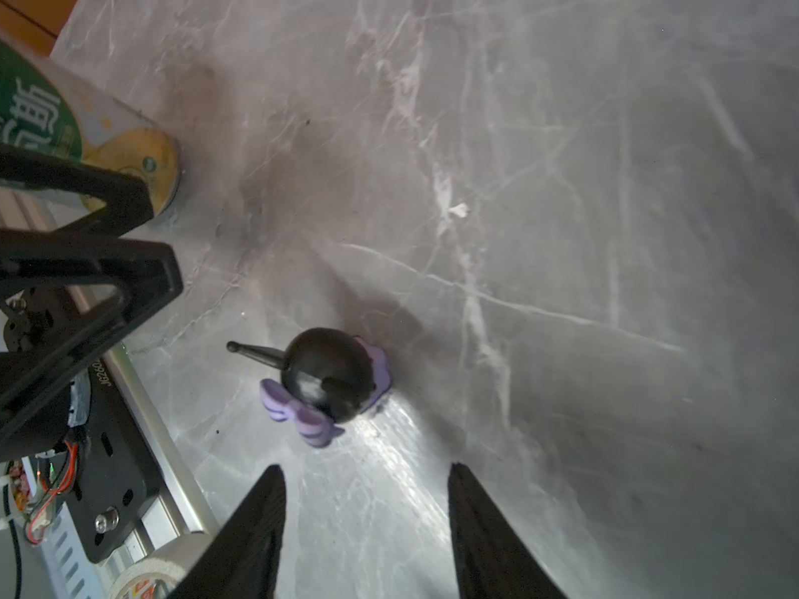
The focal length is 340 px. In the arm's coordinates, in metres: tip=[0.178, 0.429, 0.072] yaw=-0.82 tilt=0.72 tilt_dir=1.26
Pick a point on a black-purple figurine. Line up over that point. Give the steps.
Black-purple figurine: pixel (334, 373)
Spot straight below the gripper: (418, 438)
Error right in the image ≈ -0.018 m
Error up in the image ≈ 0.028 m
Image right, in the arm's axes = (cos(yaw), sin(yaw)) = (cos(-0.82), sin(-0.82)) = (0.682, -0.731)
Image up, in the arm's axes = (-sin(yaw), cos(yaw)) = (0.731, 0.682)
Move = error right × image right + error up × image up = -0.018 × (0.682, -0.731) + 0.028 × (0.731, 0.682) = (0.008, 0.032) m
New position = tip + move = (0.178, 0.429) + (0.008, 0.032) = (0.186, 0.461) m
Length of the move = √(0.008² + 0.032²) = 0.033 m
Lined up before moving (within 0.02 m)? 0.033 ≥ 0.02, so no
